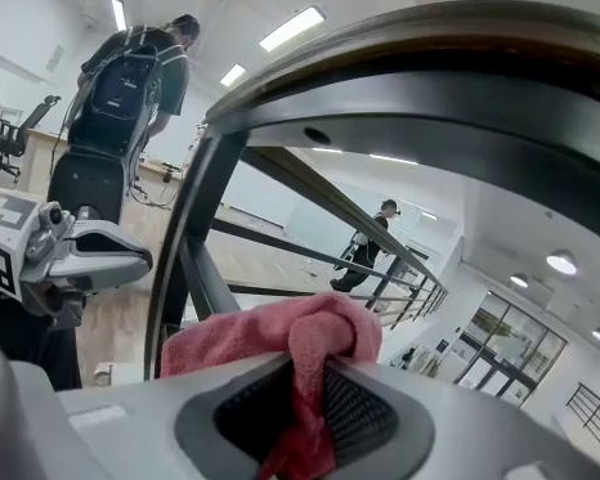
How much larger is the depth of the spot at x=479, y=319 than that of the spot at x=277, y=152?
Answer: My estimate is 3.83 m.
What is the Euclidean distance between the spot at x=470, y=202 and the spot at x=277, y=152?
Answer: Roughly 2.75 m in a straight line.
Which lies at the greater depth: the spot at x=470, y=202 or the spot at x=482, y=308?
Answer: I'd go with the spot at x=482, y=308.
How far does the spot at x=174, y=322 lie from the point of view of this shot?
Answer: About 0.31 m.
